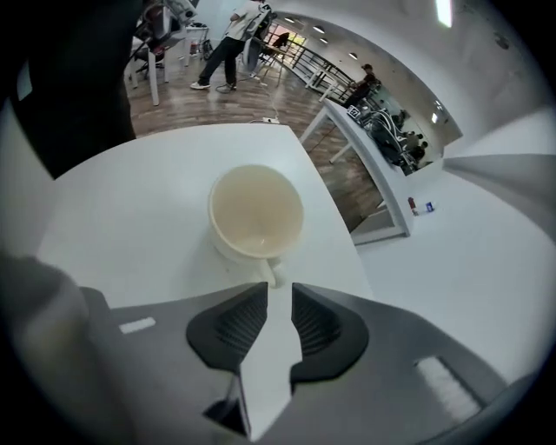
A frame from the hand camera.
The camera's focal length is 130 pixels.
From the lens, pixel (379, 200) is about 81.4 inches away.
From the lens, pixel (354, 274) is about 9.7 inches away.
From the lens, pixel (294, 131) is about 63.1 inches away.
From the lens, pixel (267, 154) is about 9.6 inches away.
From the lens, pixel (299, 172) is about 10.4 inches away.
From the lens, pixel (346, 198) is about 62.9 inches away.
